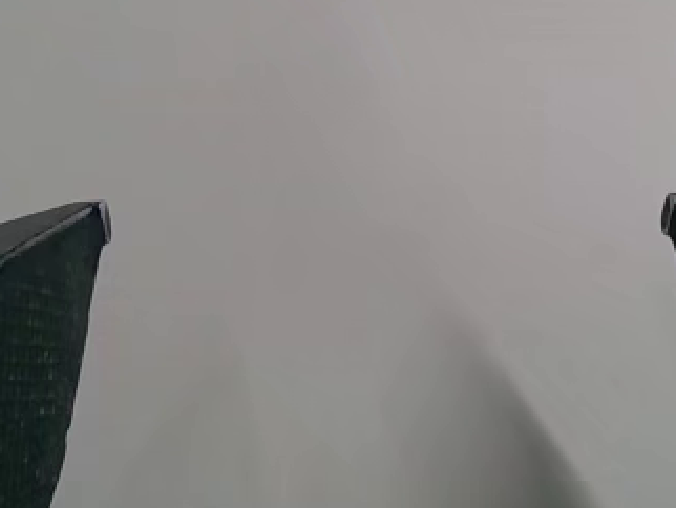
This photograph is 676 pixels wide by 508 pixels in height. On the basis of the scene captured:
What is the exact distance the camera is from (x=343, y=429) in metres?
0.12

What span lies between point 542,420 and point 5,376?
7.7cm

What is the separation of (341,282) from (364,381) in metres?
0.02

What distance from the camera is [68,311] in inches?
3.54

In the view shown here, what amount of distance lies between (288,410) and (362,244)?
37 millimetres

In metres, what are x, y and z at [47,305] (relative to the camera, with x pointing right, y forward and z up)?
(-0.029, 0.084, -0.005)

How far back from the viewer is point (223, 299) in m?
0.13

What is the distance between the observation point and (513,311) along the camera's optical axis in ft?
0.45

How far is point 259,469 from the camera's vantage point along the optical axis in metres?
0.11

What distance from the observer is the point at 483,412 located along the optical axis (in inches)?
4.83

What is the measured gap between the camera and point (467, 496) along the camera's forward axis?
113mm

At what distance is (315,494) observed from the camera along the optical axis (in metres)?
0.11

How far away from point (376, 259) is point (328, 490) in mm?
44

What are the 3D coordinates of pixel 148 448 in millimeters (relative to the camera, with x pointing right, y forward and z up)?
(-24, 109, -25)

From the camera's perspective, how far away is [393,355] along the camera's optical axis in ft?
0.42

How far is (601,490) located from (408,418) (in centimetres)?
2.8

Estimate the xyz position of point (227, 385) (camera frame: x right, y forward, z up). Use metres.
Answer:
(-0.015, 0.119, -0.018)
